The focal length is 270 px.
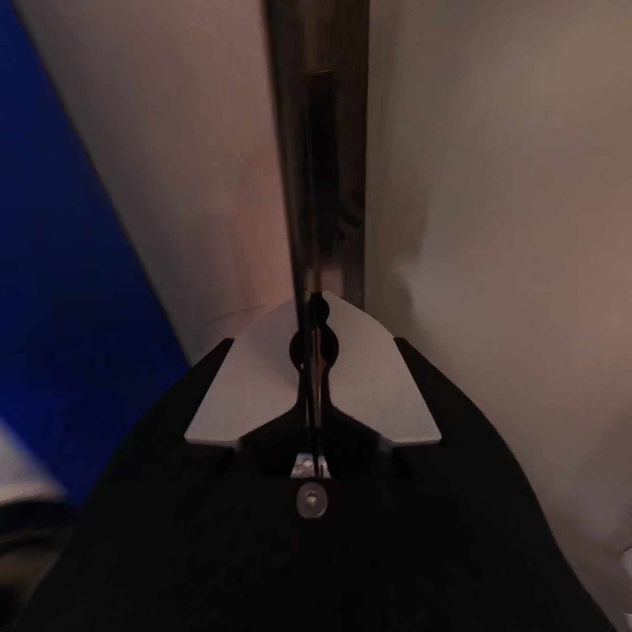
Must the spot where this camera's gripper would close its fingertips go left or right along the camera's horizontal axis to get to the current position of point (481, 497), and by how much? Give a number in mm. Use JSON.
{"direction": "right", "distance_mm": 34}

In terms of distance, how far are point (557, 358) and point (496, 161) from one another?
0.10 metres

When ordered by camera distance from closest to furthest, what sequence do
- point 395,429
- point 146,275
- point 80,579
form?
point 80,579
point 395,429
point 146,275

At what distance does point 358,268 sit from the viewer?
132mm

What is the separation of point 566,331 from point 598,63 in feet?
0.34

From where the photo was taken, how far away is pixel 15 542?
9.6cm

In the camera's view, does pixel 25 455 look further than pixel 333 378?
Yes

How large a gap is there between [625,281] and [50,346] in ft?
0.81

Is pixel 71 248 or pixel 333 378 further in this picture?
pixel 71 248

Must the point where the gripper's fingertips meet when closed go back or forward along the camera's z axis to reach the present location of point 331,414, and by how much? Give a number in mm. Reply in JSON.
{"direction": "back", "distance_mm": 74}

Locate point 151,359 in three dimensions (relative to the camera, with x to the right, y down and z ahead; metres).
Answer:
(-0.104, 0.028, 0.167)

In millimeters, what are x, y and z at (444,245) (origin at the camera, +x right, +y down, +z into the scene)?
(59, -33, 122)

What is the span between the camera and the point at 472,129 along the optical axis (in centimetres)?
10.1

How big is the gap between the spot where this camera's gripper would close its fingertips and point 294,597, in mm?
116

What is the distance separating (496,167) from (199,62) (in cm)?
13.2

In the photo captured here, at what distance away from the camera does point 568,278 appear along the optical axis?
118mm

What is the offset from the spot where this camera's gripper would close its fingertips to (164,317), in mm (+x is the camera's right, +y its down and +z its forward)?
(-103, 11, 40)

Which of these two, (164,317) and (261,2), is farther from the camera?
(164,317)

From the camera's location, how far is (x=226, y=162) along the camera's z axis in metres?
0.13

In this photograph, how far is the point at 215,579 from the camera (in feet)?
0.13

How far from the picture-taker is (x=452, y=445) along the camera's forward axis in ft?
0.20

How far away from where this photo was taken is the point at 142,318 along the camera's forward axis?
16.3 centimetres

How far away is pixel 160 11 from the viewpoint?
0.358 ft

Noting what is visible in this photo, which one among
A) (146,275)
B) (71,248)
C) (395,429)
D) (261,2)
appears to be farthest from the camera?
(146,275)

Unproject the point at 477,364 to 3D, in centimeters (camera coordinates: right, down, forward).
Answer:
(8.9, 2.7, 14.6)

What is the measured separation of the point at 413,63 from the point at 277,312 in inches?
4.09

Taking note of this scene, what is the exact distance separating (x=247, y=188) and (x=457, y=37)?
10.0 cm
